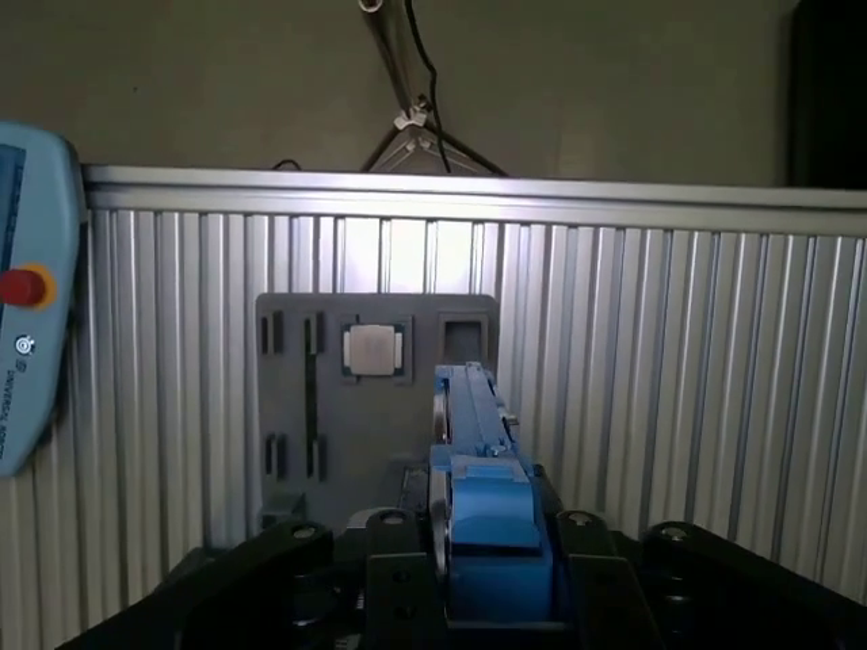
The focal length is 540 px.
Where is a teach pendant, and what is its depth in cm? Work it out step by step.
Position in the image: (27, 312)
Edges: (43, 130), (43, 432)
Size in the image = 432 - 130 = 302 px
Physical size: about 25.0 cm
Depth = focal length * physical size / size in the image = 540 * 25.0 / 302 = 44.7 cm
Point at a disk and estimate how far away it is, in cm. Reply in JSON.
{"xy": [473, 421], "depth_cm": 17.6}
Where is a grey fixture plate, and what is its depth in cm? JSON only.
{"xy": [291, 408], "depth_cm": 46.8}
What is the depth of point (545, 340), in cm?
46.1
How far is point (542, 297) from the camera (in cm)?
45.7
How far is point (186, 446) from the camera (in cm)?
48.5
